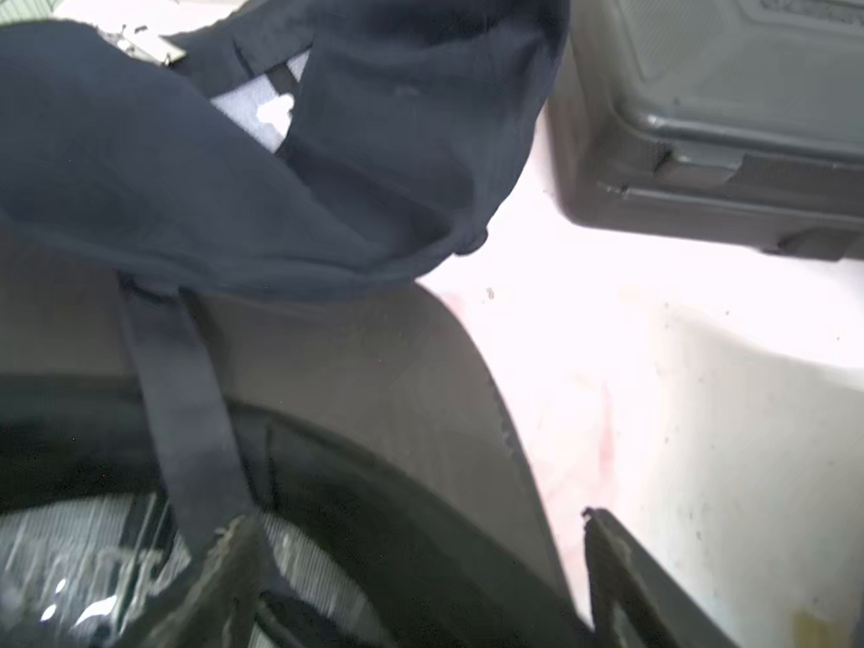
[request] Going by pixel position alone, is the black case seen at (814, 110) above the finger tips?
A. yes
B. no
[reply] A. yes
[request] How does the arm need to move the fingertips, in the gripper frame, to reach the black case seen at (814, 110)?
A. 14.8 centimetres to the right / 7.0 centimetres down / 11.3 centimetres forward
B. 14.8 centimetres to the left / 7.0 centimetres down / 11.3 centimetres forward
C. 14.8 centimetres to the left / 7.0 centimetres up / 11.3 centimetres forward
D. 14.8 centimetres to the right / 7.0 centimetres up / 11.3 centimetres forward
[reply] D. 14.8 centimetres to the right / 7.0 centimetres up / 11.3 centimetres forward
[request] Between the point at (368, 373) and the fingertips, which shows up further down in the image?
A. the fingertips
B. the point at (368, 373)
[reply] A. the fingertips
